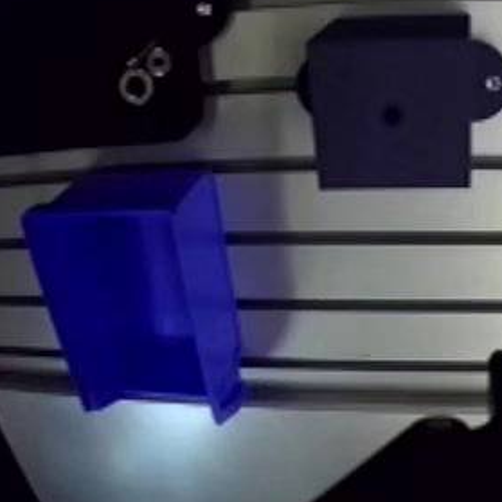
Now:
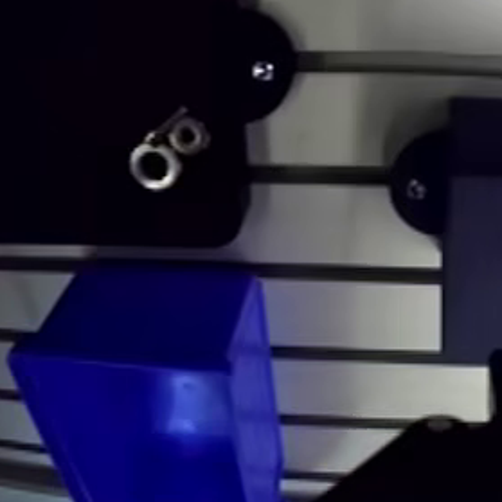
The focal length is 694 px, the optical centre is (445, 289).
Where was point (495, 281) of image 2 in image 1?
[346, 122]
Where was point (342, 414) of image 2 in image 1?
[285, 297]
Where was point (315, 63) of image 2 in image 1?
[243, 4]
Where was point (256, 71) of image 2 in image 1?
[199, 9]
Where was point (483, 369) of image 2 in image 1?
[392, 248]
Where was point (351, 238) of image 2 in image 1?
[277, 136]
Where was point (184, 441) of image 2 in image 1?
[165, 336]
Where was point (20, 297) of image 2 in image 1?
hidden
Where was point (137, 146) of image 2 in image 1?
[124, 72]
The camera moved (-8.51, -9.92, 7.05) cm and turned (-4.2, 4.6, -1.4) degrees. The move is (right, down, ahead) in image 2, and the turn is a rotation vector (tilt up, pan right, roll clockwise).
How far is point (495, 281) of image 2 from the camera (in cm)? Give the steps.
Same point in image 1: (346, 122)
Lens distortion: too large to triangulate
Depth ≈ 23.2 cm
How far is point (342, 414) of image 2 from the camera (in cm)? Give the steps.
Same point in image 1: (285, 297)
Lens distortion: small
With the camera's turn undone = (285, 297) rotated by (4.2, -4.6, 1.4) degrees = (225, 241)
Disparity in y = 241 − 414 = -173 px
Pixels from centre = 241 − 289 = -48 px
Depth = (focal length × move down − pixels from centre × move ahead) / disparity = (694 × (-9.92) − (-48) × 7.05) / (-173) = (-6884.48 − (-338.4)) / (-173) = -6546.08 / (-173) = 37.8 cm
